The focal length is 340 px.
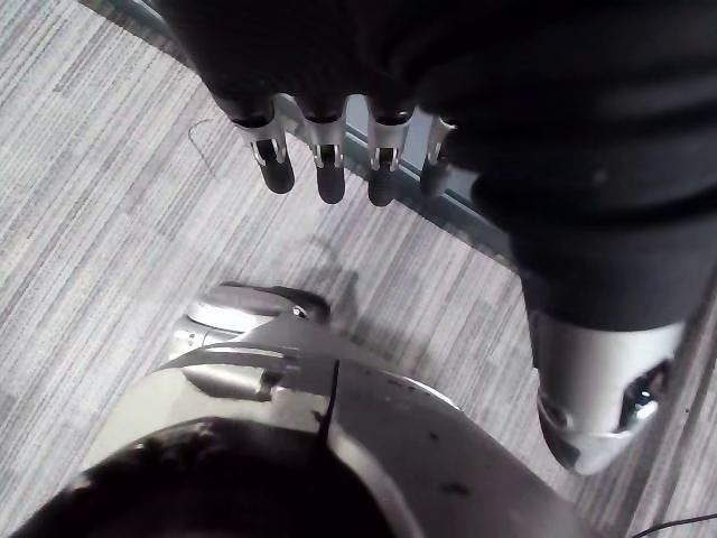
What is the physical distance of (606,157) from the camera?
0.211 ft

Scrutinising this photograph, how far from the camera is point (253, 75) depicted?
84 mm

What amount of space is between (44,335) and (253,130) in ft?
1.742

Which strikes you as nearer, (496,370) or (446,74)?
(446,74)

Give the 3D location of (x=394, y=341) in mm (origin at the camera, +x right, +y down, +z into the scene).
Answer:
(42, 100, 540)

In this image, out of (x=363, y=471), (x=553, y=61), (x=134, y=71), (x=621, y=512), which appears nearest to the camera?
(x=553, y=61)

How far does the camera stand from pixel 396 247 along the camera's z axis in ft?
1.809

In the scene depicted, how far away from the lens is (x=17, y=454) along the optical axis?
0.436 m

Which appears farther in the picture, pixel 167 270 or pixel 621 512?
pixel 621 512

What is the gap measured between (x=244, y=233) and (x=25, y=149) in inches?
12.34

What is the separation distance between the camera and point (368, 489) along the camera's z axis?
104mm

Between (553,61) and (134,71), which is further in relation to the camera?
(134,71)

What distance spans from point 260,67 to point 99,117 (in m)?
0.572

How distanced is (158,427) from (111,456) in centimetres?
1.5

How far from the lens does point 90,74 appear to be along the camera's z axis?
19.11 inches

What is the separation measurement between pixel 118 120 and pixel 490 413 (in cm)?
72.5

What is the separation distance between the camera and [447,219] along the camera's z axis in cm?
55.5

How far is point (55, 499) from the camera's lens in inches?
3.68

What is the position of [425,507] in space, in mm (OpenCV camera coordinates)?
(13, 50, 75)

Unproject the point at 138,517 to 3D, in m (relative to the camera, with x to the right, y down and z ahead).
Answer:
(-0.062, 0.064, 0.091)

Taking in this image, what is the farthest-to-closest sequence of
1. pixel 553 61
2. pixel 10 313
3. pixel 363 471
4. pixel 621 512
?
pixel 621 512 > pixel 10 313 > pixel 363 471 > pixel 553 61

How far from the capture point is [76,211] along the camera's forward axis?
0.469m

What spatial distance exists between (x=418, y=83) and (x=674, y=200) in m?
0.056
